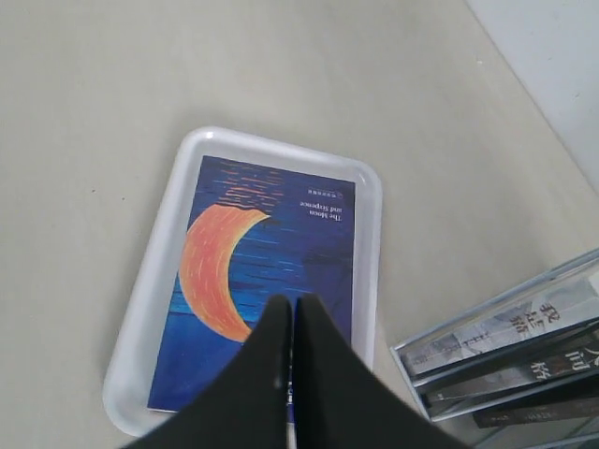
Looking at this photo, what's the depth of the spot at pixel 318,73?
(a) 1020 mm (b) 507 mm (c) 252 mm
(b)

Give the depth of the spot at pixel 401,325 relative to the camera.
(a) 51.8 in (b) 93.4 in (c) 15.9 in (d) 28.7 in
(c)

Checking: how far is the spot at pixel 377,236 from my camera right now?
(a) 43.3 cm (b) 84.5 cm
(a)

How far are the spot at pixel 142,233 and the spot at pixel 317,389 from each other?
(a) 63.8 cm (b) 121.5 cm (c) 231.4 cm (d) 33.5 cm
(d)

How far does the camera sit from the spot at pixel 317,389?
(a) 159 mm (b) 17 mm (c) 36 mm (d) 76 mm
(d)

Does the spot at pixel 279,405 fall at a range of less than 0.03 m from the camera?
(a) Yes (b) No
(b)

